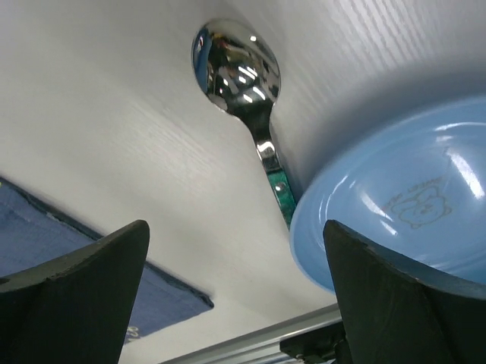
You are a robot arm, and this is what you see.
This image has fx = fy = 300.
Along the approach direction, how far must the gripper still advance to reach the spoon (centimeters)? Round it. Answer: 5
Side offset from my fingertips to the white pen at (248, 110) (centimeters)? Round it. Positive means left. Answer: Not in this picture
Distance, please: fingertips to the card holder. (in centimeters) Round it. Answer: Not in this picture
